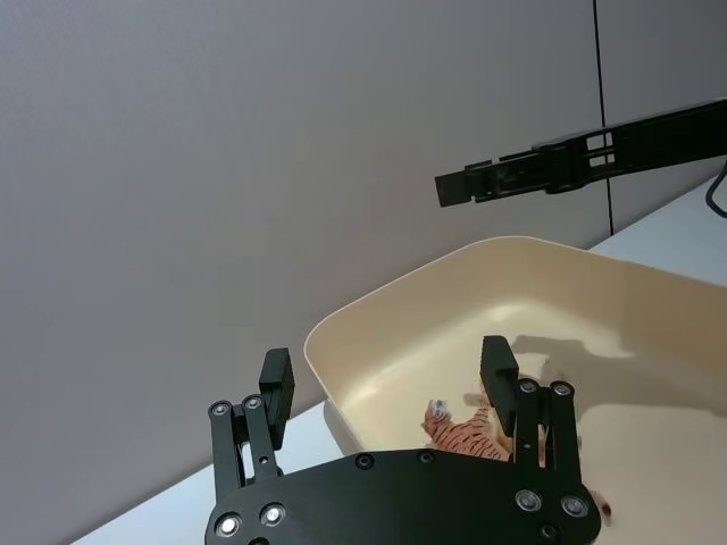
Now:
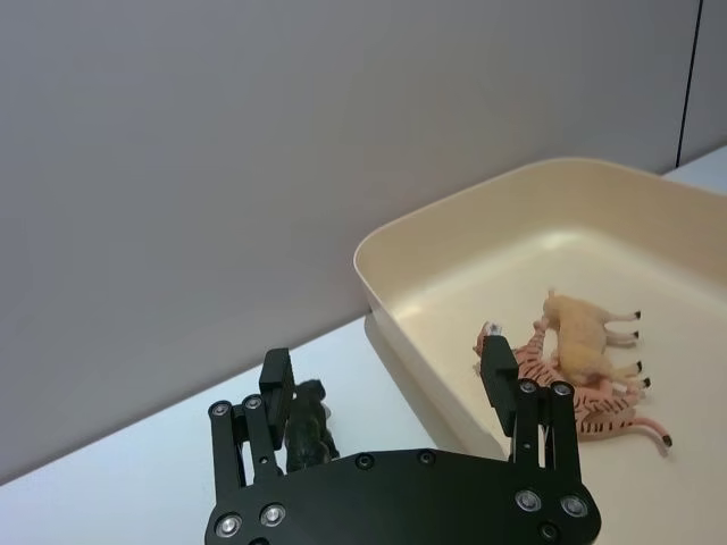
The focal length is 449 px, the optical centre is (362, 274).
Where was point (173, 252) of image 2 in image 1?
[127, 352]
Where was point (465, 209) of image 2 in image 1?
[409, 291]
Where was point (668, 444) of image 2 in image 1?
[608, 513]
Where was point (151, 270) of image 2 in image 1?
[106, 371]
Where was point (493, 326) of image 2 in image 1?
[439, 402]
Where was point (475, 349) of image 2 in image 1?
[423, 425]
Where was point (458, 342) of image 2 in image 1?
[407, 420]
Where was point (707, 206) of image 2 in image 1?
[622, 274]
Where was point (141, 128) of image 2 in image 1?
[94, 241]
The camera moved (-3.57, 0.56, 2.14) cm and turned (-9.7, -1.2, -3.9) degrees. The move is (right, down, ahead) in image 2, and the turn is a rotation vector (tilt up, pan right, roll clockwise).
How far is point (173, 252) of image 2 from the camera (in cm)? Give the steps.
Match in image 1: (127, 352)
Lens distortion: small
Without the rotation = (127, 352) rotated by (9.7, 1.2, 3.9) degrees = (139, 259)
Disparity in x = 139 - 173 = -34 px
Pixels from centre = 139 - 362 = -223 px
Depth = (focal length × move right - pixels from centre × move ahead) / disparity = (449 × (-3.57) - (-223) × 2.14) / (-34) = (-1602.93 - (-477.22)) / (-34) = -1125.71 / (-34) = 33.1 cm
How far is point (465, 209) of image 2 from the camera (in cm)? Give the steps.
Match in image 1: (409, 291)
Lens distortion: small
Without the rotation = (409, 291) rotated by (9.7, 1.2, 3.9) degrees = (420, 218)
Disparity in x = 420 - 465 = -45 px
Pixels from centre = 420 - 362 = 58 px
Depth = (focal length × move right - pixels from centre × move ahead) / disparity = (449 × (-3.57) - 58 × 2.14) / (-45) = (-1602.93 - 124.12) / (-45) = -1727.05 / (-45) = 38.4 cm
